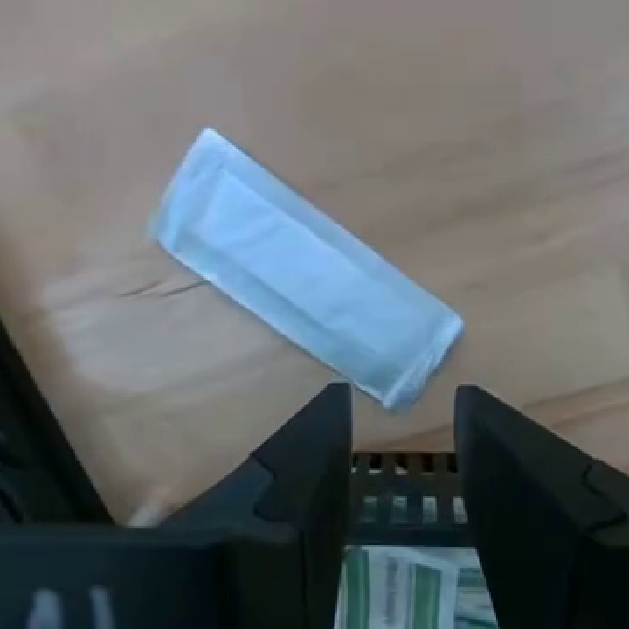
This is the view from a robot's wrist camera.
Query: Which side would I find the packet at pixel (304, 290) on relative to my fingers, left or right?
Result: left
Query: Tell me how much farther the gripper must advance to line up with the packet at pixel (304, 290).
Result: 2.3 in
